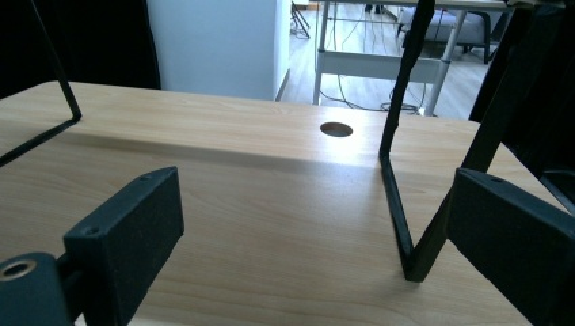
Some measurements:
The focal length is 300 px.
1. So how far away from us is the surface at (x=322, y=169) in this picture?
31.4 cm
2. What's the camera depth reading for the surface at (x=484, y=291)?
19.9 cm
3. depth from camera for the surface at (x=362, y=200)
27.3 cm
